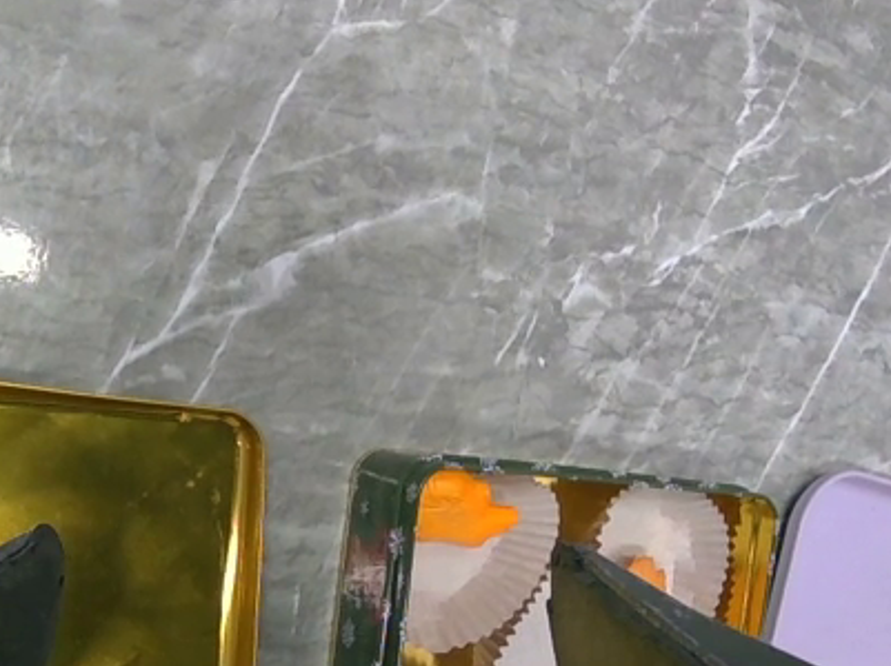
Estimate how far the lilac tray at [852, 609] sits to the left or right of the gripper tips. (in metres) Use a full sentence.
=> The arm's lateral step to align the jaws with the lilac tray is 0.273 metres to the right.
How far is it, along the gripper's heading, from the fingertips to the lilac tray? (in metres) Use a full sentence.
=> Looking down the gripper's axis, the fingertips are behind the lilac tray by 0.146 metres.
